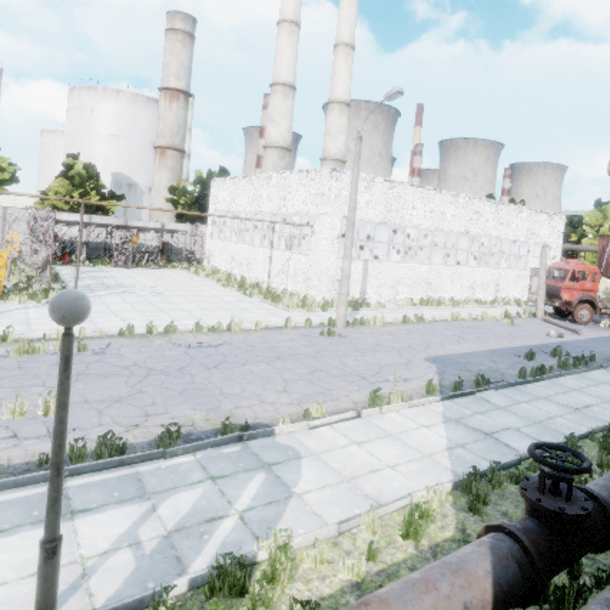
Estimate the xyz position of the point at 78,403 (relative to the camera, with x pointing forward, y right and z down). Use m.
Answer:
(10.63, -4.82, 2.01)

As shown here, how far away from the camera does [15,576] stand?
5834mm

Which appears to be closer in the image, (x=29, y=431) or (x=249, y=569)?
(x=249, y=569)

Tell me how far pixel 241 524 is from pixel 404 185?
25237 mm

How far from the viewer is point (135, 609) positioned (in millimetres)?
5417

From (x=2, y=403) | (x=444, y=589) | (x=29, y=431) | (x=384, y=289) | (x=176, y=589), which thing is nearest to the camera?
(x=444, y=589)

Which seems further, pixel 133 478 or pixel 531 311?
pixel 531 311

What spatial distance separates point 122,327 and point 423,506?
1353 centimetres

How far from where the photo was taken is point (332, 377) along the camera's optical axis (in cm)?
1374

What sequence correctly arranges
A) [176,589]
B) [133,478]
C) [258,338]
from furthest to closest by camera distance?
[258,338] → [133,478] → [176,589]

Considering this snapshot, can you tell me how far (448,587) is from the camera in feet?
13.7

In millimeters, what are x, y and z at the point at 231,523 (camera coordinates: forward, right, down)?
(6954, -988, 2984)

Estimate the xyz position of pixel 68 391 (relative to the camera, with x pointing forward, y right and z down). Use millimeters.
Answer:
(4165, -1978, 692)

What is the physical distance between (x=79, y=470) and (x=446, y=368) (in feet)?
37.3

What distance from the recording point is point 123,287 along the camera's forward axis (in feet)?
88.2

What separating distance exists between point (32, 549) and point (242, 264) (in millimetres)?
29318

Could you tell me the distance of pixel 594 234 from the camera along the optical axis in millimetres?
41851

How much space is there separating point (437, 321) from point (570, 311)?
436 inches

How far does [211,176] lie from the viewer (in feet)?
152

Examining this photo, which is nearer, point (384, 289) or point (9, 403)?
point (9, 403)

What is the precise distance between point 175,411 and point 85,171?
3726cm

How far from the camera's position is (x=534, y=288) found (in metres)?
37.9

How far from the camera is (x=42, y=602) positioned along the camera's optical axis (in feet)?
14.4
